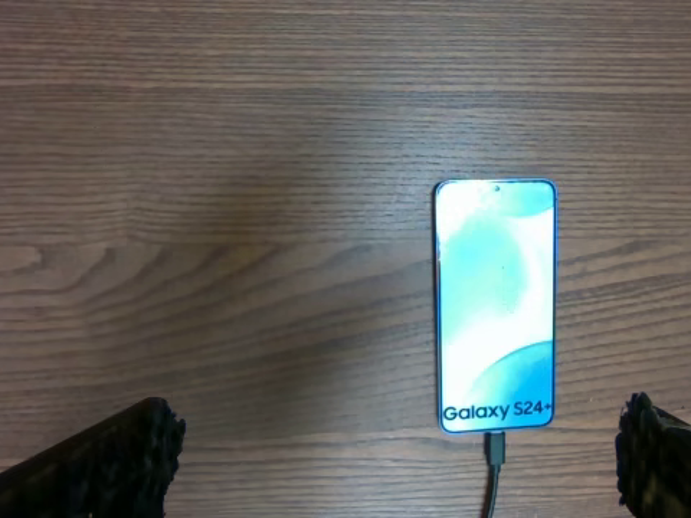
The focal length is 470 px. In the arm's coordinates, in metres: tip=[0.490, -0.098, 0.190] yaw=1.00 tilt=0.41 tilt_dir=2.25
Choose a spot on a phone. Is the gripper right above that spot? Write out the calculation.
Phone: pixel (494, 213)
Where the gripper would land: (358, 293)
Gap right in the picture ≈ 0.082 m
Gap up in the picture ≈ 0.050 m
Picture right, in the arm's axes = (cos(yaw), sin(yaw)) = (cos(1.00), sin(1.00)) = (0.540, 0.841)
Picture up, in the arm's axes = (-sin(yaw), cos(yaw)) = (-0.841, 0.540)
Move = gap right × picture right + gap up × picture up = 0.082 × (0.540, 0.841) + 0.050 × (-0.841, 0.540) = (0.002, 0.096) m
New position = tip + move = (0.490, -0.098) + (0.002, 0.096) = (0.492, -0.002) m
Distance to move = √(0.002² + 0.096²) = 0.096 m
Lined up (within 0.02 m)? 0.096 ≥ 0.02, so no
